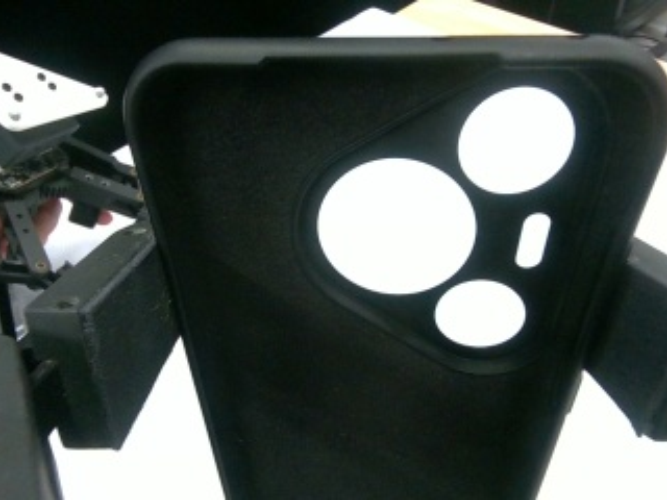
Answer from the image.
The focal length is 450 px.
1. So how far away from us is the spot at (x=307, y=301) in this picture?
~0.082 m
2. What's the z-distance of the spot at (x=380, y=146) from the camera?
~0.068 m
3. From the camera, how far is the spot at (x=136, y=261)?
~0.075 m
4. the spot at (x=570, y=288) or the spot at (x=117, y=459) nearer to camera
The spot at (x=570, y=288)
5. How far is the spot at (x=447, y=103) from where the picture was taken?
~0.065 m
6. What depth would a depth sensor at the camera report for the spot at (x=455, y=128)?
~0.067 m
